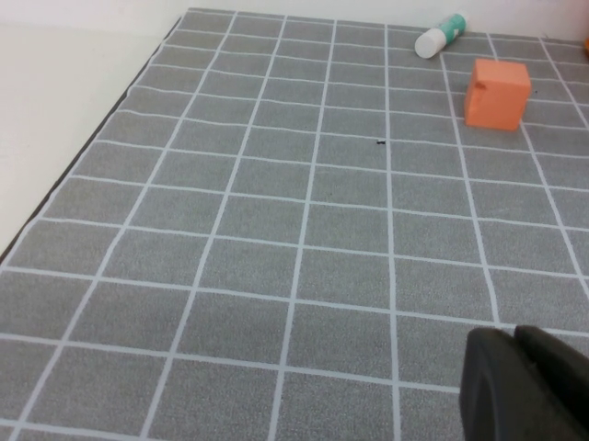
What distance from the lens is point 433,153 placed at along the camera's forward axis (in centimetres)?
38.5

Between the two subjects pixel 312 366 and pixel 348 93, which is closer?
pixel 312 366

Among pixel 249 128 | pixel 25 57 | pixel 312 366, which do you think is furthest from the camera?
pixel 25 57

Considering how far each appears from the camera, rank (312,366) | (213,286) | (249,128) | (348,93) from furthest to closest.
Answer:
(348,93) → (249,128) → (213,286) → (312,366)

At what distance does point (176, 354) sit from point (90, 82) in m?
0.333

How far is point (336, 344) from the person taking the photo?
0.856 ft

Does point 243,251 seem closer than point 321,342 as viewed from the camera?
No

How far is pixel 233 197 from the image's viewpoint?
0.341 meters

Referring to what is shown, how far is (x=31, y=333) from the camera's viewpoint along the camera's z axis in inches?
10.24

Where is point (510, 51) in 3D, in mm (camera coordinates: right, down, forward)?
(202, -163, 517)

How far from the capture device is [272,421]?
0.757ft

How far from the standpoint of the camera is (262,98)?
43.5 cm

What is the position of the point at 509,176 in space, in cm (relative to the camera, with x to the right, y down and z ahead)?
(14.3, -3.4, 36.8)

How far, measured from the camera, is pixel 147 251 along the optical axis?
0.304 meters

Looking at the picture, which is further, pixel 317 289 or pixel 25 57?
pixel 25 57

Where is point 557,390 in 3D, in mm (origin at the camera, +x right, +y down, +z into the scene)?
(41, 25, 86)

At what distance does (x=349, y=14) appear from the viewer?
555 mm

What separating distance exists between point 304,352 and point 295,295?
0.035 meters

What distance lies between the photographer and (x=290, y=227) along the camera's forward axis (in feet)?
1.058

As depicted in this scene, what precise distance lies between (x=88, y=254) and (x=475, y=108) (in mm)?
283

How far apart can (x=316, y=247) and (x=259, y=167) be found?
83 mm

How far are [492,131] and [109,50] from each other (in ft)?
1.210

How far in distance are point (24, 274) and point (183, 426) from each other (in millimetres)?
125
